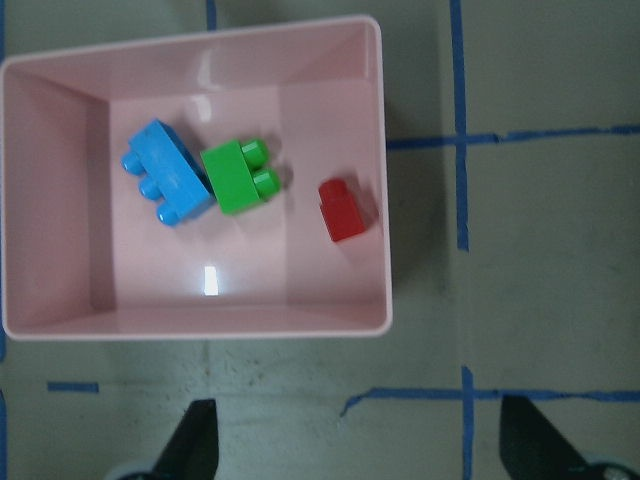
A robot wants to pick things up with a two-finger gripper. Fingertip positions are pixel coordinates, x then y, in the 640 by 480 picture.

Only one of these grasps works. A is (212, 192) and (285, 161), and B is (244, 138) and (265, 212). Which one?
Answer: B

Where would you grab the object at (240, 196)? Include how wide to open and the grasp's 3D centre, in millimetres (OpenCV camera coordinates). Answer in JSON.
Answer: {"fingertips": [[235, 223], [257, 133]], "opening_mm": 90, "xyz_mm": [-73, -60, 449]}

